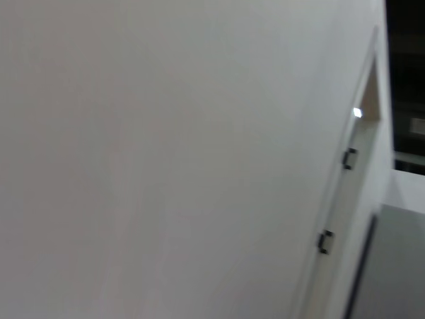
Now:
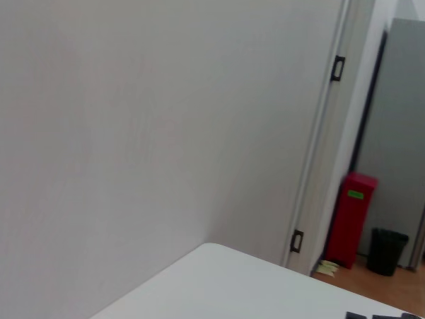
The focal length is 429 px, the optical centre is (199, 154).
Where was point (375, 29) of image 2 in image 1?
[363, 212]
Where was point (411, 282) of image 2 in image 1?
out of view
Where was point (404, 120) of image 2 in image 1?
[393, 305]
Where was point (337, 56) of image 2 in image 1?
[325, 231]
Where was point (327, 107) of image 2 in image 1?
[316, 278]
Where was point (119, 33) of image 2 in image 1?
[143, 182]
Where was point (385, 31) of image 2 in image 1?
[374, 215]
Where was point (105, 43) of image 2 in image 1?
[133, 187]
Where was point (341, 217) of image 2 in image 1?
out of view
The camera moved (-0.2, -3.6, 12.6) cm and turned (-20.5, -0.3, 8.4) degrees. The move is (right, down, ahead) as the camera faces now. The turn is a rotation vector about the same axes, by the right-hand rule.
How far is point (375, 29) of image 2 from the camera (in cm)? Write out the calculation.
In image 1: (363, 212)
Lens distortion: small
With the camera's turn undone = (363, 212) rotated by (20.5, 0.3, -8.4) degrees = (365, 31)
Shift in x = 365 - 375 = -10 px
Pixels from centre = 365 - 199 = 166 px
Depth = (focal length · move right - pixels from centre · move ahead) / shift = (429 · (-0.2) - 166 · 12.6) / (-10) = (-85.8 - 2091.6) / (-10) = -2177.4 / (-10) = 217.7 cm
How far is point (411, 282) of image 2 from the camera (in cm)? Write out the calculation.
In image 1: out of view, so can't triangulate
Depth by eye ≈ 254.5 cm
